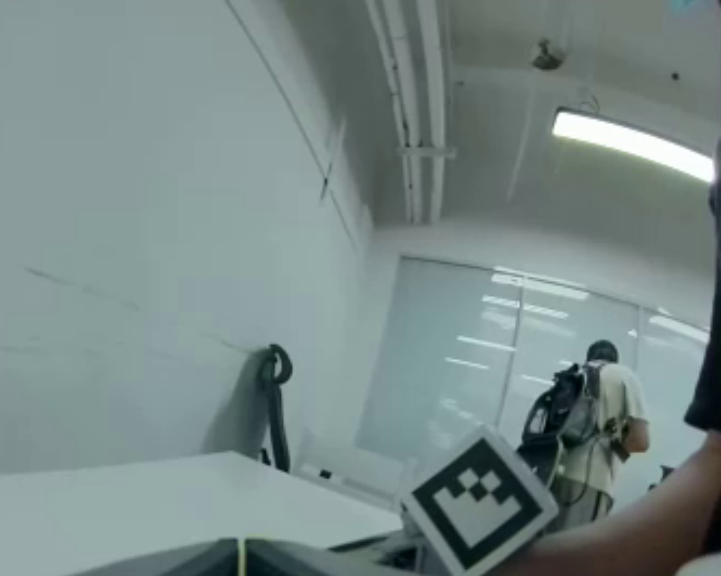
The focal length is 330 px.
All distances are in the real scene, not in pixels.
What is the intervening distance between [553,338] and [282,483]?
2.650m

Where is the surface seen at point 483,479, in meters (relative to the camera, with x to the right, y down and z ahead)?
(0.072, 0.096, 0.160)

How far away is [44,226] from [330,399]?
7.145 ft

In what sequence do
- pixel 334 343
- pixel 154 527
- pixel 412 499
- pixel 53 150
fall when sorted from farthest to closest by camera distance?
pixel 334 343 → pixel 53 150 → pixel 154 527 → pixel 412 499

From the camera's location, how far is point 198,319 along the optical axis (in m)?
0.922

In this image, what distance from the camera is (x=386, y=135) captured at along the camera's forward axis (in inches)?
116.79

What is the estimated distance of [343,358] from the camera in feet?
8.449

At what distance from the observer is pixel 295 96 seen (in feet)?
4.896

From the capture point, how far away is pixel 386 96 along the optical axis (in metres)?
2.675

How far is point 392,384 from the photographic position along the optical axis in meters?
2.615

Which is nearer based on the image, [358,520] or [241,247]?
[358,520]

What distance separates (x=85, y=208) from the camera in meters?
0.550

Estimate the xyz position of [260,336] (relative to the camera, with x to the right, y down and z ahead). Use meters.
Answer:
(-0.405, 0.193, 1.308)

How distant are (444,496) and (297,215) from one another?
59.93 inches

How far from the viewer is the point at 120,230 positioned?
0.642m

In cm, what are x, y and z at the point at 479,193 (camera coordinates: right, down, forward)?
(106.8, -85.0, 310.5)

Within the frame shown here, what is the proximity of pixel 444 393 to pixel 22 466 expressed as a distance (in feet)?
8.599

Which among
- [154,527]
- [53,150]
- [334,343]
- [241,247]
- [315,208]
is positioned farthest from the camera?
[334,343]

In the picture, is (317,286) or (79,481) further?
(317,286)

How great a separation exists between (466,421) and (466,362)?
0.451 meters

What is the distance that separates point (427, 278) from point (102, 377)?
8.532ft

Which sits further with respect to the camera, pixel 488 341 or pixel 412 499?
pixel 488 341

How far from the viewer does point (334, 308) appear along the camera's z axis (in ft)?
7.269
